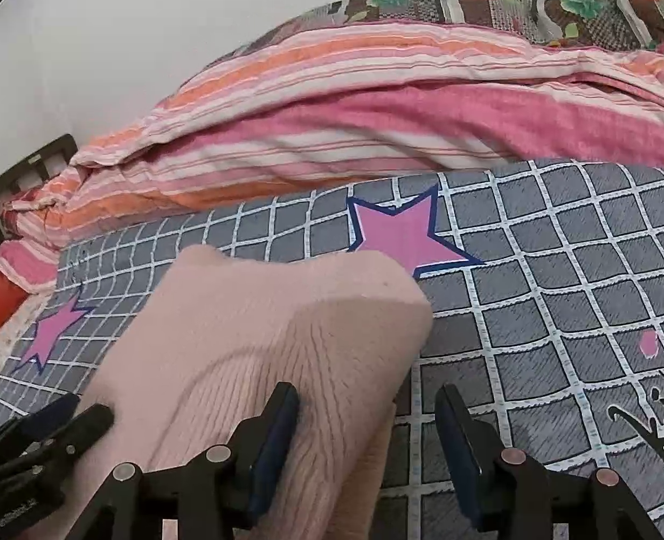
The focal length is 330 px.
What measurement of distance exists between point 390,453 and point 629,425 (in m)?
0.120

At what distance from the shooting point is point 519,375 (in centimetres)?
14.7

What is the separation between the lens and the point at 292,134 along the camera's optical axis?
330mm

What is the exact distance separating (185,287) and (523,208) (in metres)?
0.279

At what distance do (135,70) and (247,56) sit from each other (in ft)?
1.849

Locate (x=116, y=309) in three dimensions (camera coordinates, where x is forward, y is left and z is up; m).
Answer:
(0.336, 0.259, -0.039)

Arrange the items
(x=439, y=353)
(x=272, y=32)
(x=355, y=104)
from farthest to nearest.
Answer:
(x=272, y=32) → (x=355, y=104) → (x=439, y=353)

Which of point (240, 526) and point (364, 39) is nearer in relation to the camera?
point (240, 526)

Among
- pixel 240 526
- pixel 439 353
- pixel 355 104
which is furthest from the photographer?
pixel 355 104

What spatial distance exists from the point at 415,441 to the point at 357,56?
335mm

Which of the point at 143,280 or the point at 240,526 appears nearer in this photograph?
the point at 240,526

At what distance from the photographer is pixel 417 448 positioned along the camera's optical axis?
0.432ft

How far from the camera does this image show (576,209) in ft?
0.706

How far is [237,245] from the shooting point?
0.332 metres

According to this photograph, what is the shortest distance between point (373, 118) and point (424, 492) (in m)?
0.303

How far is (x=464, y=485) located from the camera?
0.067 meters

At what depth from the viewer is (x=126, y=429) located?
13.8 cm

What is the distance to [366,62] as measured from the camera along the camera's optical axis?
0.283 meters

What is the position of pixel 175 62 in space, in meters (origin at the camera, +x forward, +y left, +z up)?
(0.614, 0.381, 0.498)

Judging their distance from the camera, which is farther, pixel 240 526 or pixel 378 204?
pixel 378 204

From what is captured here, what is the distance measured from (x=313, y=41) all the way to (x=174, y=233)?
0.283 meters

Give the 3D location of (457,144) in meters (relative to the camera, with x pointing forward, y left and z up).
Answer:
(0.279, -0.113, 0.119)

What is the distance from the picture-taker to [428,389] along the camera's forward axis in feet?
0.523
